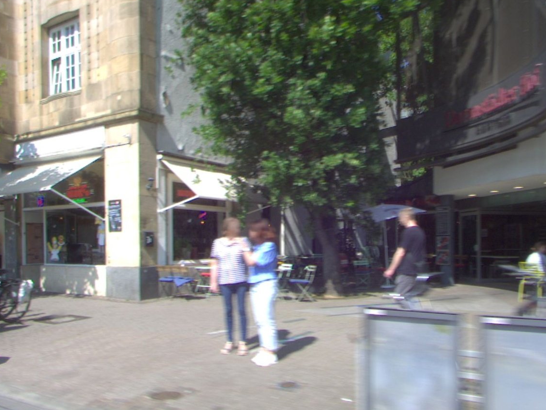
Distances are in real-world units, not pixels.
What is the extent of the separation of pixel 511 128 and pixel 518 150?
3.36ft

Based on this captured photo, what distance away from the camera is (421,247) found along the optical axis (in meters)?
6.55

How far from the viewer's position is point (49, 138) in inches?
532

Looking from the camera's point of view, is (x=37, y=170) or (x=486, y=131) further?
(x=37, y=170)

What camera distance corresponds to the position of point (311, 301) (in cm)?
1050

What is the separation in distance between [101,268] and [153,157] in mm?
3047

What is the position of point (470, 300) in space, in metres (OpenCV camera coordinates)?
(4.51, 2.08, 10.45)

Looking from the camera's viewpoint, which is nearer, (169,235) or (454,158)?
(454,158)

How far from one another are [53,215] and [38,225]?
2.04 ft

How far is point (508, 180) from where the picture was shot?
10.6 m

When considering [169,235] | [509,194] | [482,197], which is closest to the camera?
[169,235]

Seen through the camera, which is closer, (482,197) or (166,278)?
(166,278)

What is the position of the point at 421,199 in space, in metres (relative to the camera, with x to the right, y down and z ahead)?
(5.24, -0.18, 16.53)

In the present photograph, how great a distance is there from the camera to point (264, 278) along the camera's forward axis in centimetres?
541

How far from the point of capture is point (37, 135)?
1374 centimetres

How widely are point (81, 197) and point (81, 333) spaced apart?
6339 millimetres

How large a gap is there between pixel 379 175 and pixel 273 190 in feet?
9.49

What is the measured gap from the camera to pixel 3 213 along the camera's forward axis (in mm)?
13851

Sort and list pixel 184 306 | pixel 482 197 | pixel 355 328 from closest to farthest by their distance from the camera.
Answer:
pixel 355 328 < pixel 184 306 < pixel 482 197

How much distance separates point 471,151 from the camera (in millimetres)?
11311

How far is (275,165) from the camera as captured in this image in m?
10.0

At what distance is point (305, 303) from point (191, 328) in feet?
11.3

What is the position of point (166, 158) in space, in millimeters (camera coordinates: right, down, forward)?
(-2640, -1087, 12059)
